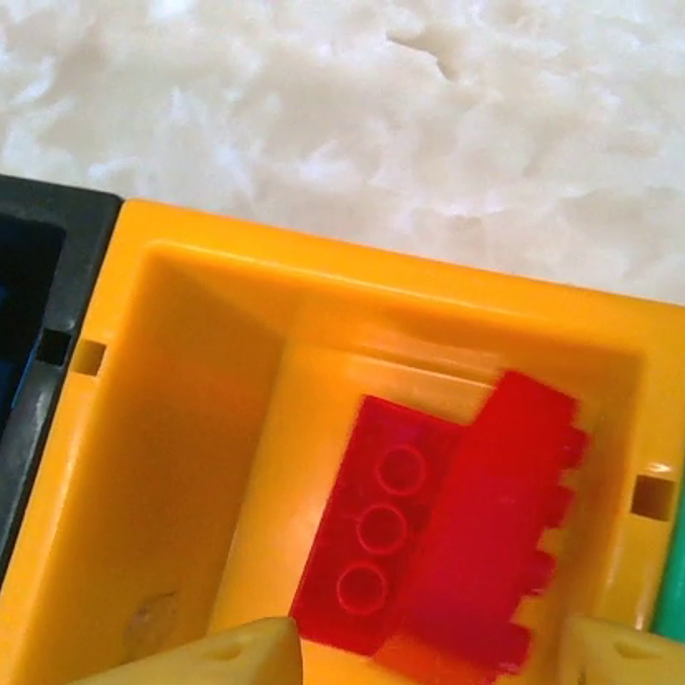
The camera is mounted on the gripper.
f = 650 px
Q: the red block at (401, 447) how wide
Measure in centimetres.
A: 2.2
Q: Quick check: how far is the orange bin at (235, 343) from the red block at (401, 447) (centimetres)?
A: 6.0
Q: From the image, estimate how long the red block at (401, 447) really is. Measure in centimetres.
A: 5.4
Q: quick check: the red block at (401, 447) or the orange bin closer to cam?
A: red block
